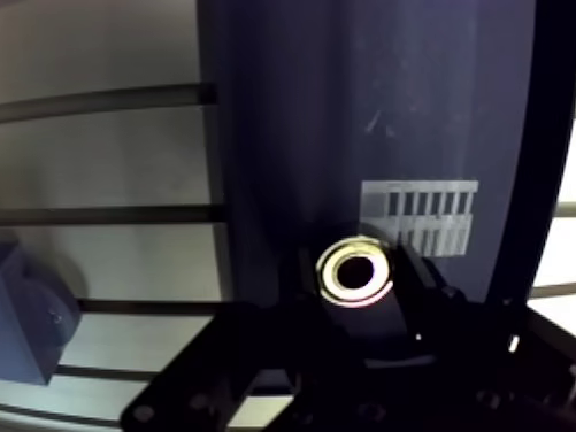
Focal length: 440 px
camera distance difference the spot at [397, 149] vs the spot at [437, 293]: 2.8 cm
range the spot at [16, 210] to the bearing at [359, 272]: 15.9 cm
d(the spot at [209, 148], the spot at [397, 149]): 7.2 cm
